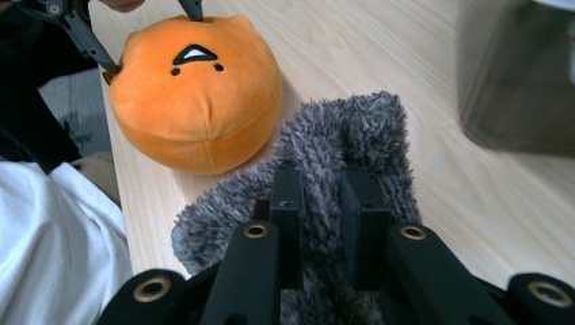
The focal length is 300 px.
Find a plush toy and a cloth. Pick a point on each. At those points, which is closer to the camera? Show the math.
Plush toy: pixel (197, 84), depth ≈ 18.1 cm
Cloth: pixel (64, 257), depth ≈ 28.9 cm
Depths: 18.1 < 28.9
Answer: plush toy
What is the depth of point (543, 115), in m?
0.184
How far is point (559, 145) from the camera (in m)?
0.205
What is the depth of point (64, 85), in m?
1.551
